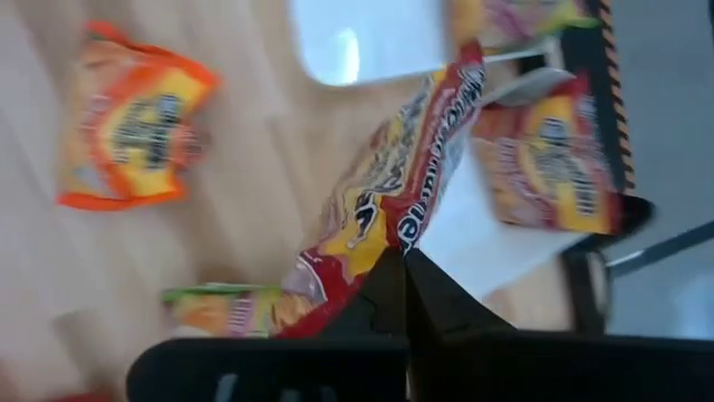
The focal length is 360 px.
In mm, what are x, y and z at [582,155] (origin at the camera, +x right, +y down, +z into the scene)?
(166, -36, 268)

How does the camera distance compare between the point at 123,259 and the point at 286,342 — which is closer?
the point at 286,342

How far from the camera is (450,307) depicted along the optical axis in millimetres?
68

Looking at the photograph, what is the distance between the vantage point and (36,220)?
0.30 m

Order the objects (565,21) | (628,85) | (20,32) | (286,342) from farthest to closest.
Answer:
(628,85), (20,32), (565,21), (286,342)

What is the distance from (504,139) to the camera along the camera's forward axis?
304mm

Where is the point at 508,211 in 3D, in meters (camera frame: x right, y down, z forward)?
(0.138, 0.008, 0.338)

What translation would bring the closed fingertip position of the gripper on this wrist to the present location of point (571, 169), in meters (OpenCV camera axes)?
(0.151, -0.045, 0.166)

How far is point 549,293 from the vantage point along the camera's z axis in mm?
400

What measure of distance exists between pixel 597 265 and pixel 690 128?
1.37 m

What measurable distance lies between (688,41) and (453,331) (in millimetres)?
1753

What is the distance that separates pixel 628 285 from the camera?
135.3cm

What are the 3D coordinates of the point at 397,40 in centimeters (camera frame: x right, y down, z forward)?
(3.3, -14.8, 32.6)

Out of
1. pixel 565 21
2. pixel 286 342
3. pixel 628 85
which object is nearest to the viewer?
pixel 286 342

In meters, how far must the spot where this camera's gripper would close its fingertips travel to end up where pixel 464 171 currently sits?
0.26

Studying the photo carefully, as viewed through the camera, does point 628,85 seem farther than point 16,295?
Yes

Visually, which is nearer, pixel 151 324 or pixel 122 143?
pixel 122 143

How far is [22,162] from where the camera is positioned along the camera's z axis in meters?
0.30

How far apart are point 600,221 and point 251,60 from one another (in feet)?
1.05

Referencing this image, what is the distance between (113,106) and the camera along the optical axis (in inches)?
10.37

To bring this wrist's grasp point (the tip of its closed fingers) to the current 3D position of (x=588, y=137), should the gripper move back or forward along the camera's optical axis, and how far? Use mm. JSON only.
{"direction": "forward", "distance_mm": 156}

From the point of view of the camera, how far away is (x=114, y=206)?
0.29 m

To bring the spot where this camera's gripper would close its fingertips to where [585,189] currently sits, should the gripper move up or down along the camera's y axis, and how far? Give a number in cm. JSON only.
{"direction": "up", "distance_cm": 3.0}

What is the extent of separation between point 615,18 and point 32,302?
162.7 centimetres

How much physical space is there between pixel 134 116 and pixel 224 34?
4.12 inches

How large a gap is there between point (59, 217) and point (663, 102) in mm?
1695

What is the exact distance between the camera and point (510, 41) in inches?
10.79
